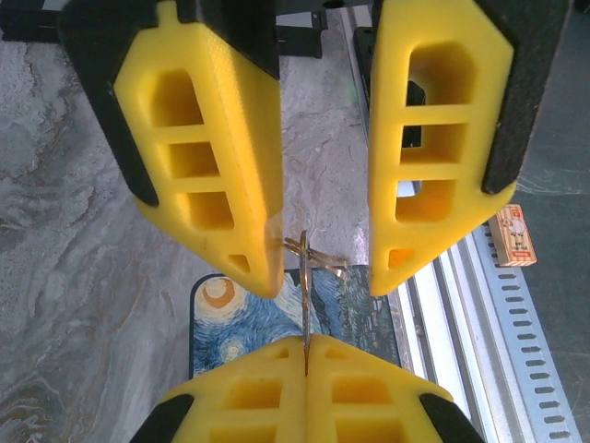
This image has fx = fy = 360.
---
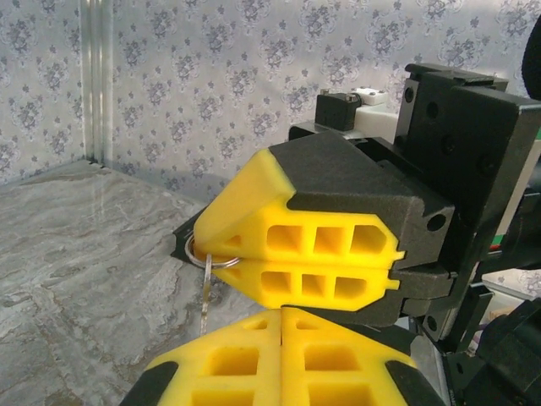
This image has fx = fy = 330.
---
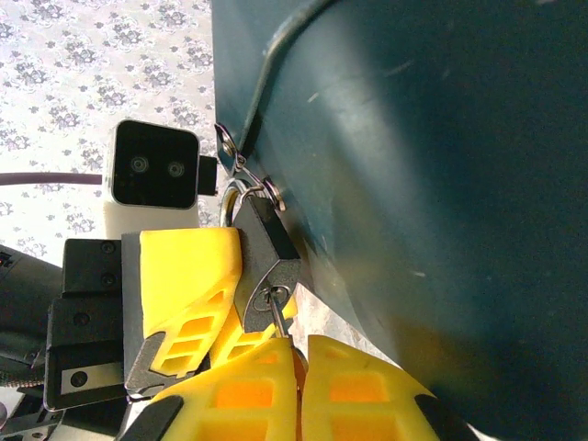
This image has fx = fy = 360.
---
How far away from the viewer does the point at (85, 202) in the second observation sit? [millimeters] approx. 560 mm
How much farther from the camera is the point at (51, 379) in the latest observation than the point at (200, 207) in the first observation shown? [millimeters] 57 mm
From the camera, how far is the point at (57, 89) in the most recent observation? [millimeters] approx. 615 mm
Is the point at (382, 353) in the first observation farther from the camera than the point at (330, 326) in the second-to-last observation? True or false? true
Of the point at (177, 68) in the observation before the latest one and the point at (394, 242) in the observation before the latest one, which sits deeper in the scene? the point at (177, 68) in the observation before the latest one
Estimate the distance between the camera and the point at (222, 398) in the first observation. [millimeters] approx. 64 mm
